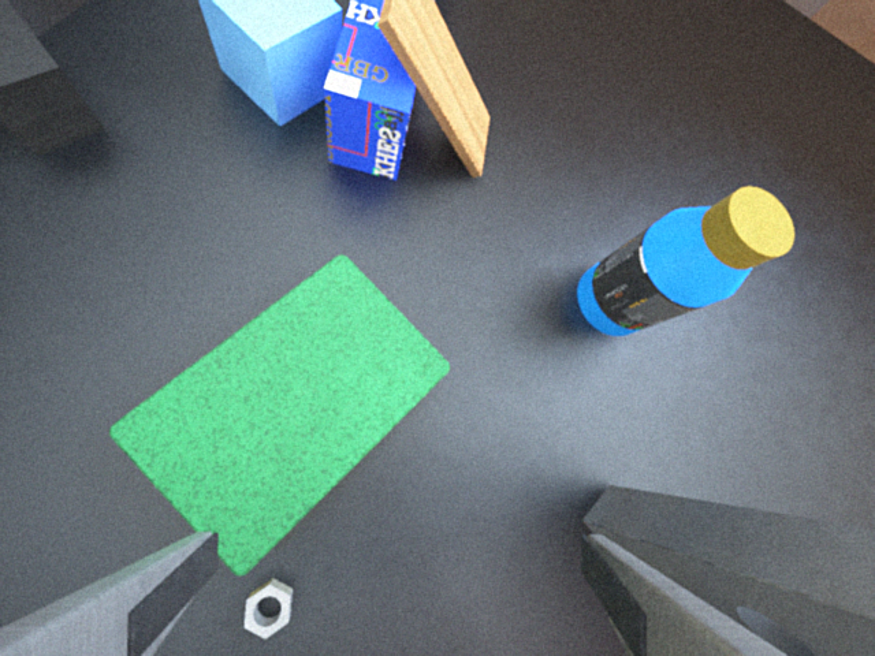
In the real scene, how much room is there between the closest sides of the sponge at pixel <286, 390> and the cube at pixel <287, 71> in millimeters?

95

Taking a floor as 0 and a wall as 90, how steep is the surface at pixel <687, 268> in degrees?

62

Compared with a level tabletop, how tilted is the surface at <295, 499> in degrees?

0

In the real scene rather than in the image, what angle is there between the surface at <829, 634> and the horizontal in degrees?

90

